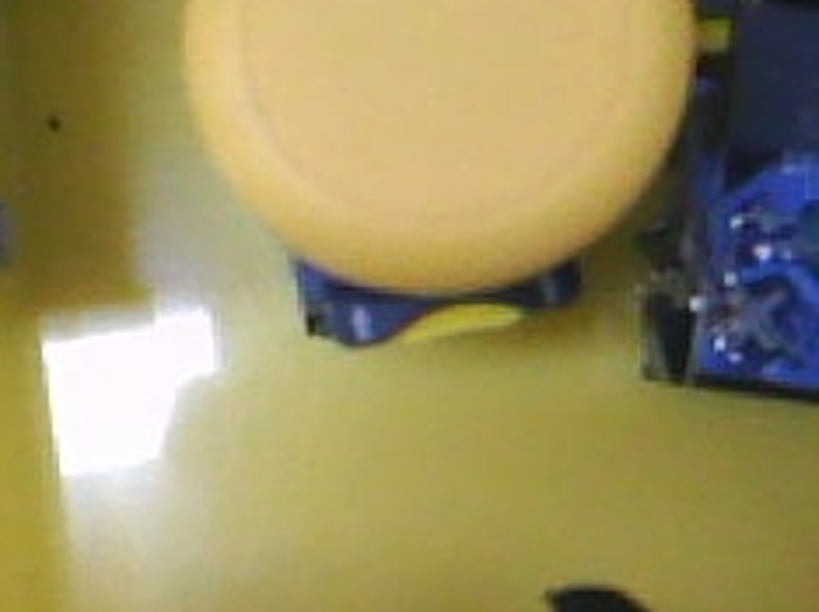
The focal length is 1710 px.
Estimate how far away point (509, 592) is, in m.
0.20
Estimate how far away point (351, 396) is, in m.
0.20
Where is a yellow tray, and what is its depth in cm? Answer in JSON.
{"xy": [127, 540], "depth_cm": 20.3}
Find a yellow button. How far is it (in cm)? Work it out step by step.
Location: (439, 15)
Opposite edges: (187, 43), (691, 43)
Size in the image = 691 - 187 = 504 px
True size ~ 3.7 cm
Depth = focal length * true size / size in the image = 1710 * 3.7 / 504 = 12.6 cm
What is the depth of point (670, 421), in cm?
19.7
